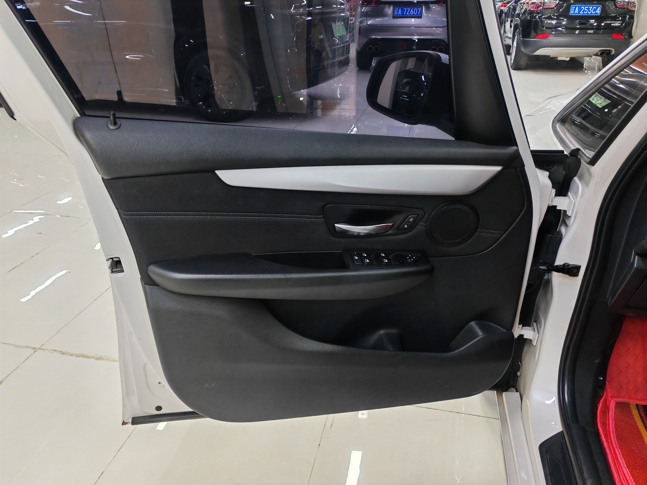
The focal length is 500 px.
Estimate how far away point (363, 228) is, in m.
0.975
